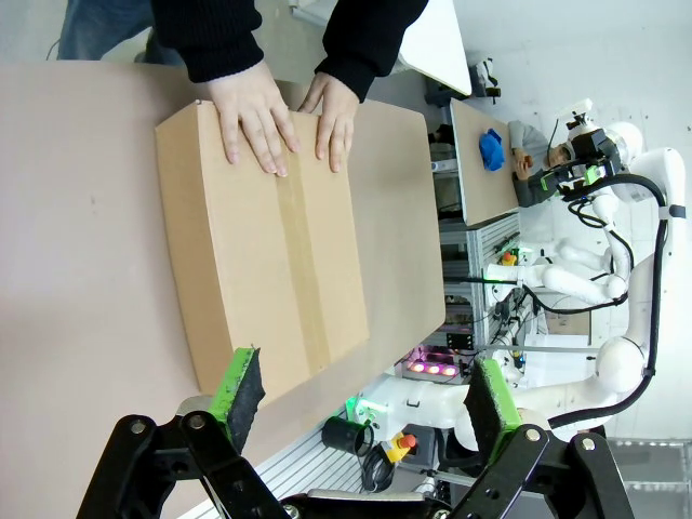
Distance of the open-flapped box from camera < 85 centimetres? This photo doesn't show any open-flapped box.
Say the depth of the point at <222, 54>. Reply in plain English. Looks like 36.0 centimetres.
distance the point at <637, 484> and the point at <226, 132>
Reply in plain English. Straight line: 404.0 centimetres.
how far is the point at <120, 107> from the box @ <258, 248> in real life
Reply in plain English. It comes to 24.7 centimetres.
